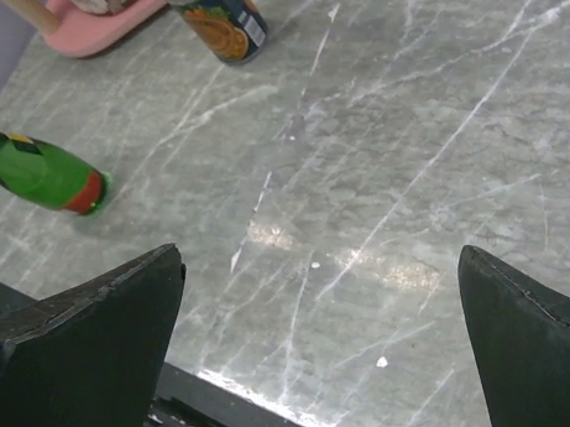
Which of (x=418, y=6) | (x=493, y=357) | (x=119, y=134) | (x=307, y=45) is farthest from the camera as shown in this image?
(x=119, y=134)

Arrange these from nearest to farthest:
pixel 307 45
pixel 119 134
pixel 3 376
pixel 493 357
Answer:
pixel 3 376 < pixel 493 357 < pixel 307 45 < pixel 119 134

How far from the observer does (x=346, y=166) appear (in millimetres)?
478

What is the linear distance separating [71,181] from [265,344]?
0.284 meters

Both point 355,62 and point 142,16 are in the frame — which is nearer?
point 355,62

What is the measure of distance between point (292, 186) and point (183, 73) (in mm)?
234

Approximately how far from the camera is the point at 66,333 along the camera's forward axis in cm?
9.1

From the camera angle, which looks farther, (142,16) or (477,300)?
(142,16)

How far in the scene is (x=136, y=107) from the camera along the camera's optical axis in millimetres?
633

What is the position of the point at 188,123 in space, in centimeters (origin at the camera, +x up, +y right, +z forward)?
(10.7, -11.3, 58.7)

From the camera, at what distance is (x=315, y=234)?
1.536 feet

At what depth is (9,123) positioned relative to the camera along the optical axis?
0.733 metres

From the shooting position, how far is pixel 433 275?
1.339 ft

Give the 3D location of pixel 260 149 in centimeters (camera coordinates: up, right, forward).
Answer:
(7.0, -2.6, 52.9)

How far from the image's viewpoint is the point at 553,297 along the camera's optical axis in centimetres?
9.4

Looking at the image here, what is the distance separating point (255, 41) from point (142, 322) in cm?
49.0

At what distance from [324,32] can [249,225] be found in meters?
0.237

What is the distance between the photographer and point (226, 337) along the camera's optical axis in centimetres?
47.3

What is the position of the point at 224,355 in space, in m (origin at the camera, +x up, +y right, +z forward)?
(-0.133, -0.056, 0.469)

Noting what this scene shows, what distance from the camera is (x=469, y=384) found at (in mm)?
370

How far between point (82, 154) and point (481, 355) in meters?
0.618

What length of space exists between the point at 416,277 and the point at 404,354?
0.065m

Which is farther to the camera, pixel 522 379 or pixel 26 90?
pixel 26 90
